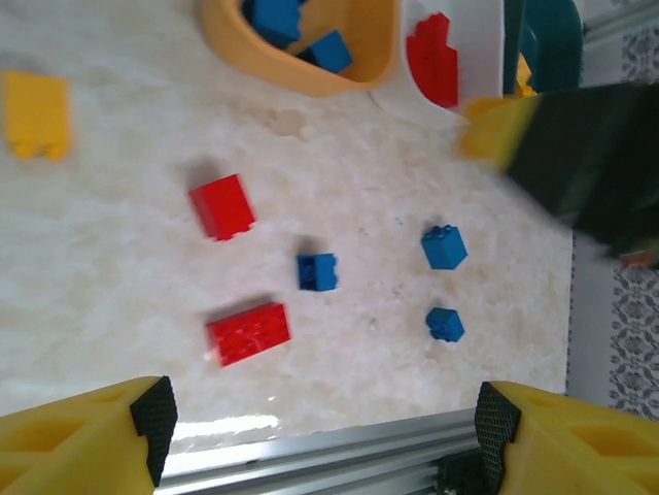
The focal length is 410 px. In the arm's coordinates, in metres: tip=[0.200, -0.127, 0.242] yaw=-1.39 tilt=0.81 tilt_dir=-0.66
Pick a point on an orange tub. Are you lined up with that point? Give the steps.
Orange tub: at (367, 23)
Going straight down, the gripper lands at: (117, 312)
Error right in the image ~ 0.194 m
Error up in the image ~ 0.259 m
Image right, in the arm's axes = (cos(yaw), sin(yaw)) = (cos(-1.39), sin(-1.39)) = (0.180, -0.984)
Image up, in the arm's axes = (-sin(yaw), cos(yaw)) = (0.984, 0.180)
Move = error right * image right + error up * image up = 0.194 * (0.180, -0.984) + 0.259 * (0.984, 0.180) = (0.290, -0.144) m
Goal = tip + move = (0.200, -0.127) + (0.290, -0.144) = (0.490, -0.271) m
Length of the move = sqrt(0.290**2 + (-0.144)**2) = 0.324 m
Lined up (within 0.02 m)? 0.324 >= 0.02, so no
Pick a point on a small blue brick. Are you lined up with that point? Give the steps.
Small blue brick: at (445, 324)
Going straight down, the gripper lands at: (117, 312)
Error right in the image ~ 0.324 m
Error up in the image ~ -0.028 m
Image right, in the arm's axes = (cos(yaw), sin(yaw)) = (cos(-1.39), sin(-1.39)) = (0.180, -0.984)
Image up, in the arm's axes = (-sin(yaw), cos(yaw)) = (0.984, 0.180)
Move = error right * image right + error up * image up = 0.324 * (0.180, -0.984) + (-0.028) * (0.984, 0.180) = (0.031, -0.324) m
Goal = tip + move = (0.200, -0.127) + (0.031, -0.324) = (0.231, -0.451) m
Length of the move = sqrt(0.031**2 + (-0.324)**2) = 0.325 m
Lined up (within 0.02 m)? 0.325 >= 0.02, so no
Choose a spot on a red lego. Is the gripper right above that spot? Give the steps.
Red lego: at (220, 201)
Going straight down, the gripper lands at: (117, 312)
Error right in the image ~ 0.059 m
Error up in the image ~ 0.079 m
Image right, in the arm's axes = (cos(yaw), sin(yaw)) = (cos(-1.39), sin(-1.39)) = (0.180, -0.984)
Image up, in the arm's axes = (-sin(yaw), cos(yaw)) = (0.984, 0.180)
Move = error right * image right + error up * image up = 0.059 * (0.180, -0.984) + 0.079 * (0.984, 0.180) = (0.088, -0.044) m
Goal = tip + move = (0.200, -0.127) + (0.088, -0.044) = (0.288, -0.171) m
Length of the move = sqrt(0.088**2 + (-0.044)**2) = 0.098 m
Lined up (within 0.02 m)? 0.098 >= 0.02, so no
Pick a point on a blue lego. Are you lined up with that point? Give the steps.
Blue lego: at (443, 242)
Going straight down, the gripper lands at: (117, 312)
Error right in the image ~ 0.314 m
Error up in the image ~ 0.062 m
Image right, in the arm's axes = (cos(yaw), sin(yaw)) = (cos(-1.39), sin(-1.39)) = (0.180, -0.984)
Image up, in the arm's axes = (-sin(yaw), cos(yaw)) = (0.984, 0.180)
Move = error right * image right + error up * image up = 0.314 * (0.180, -0.984) + 0.062 * (0.984, 0.180) = (0.118, -0.298) m
Goal = tip + move = (0.200, -0.127) + (0.118, -0.298) = (0.318, -0.425) m
Length of the move = sqrt(0.118**2 + (-0.298)**2) = 0.321 m
Lined up (within 0.02 m)? 0.321 >= 0.02, so no
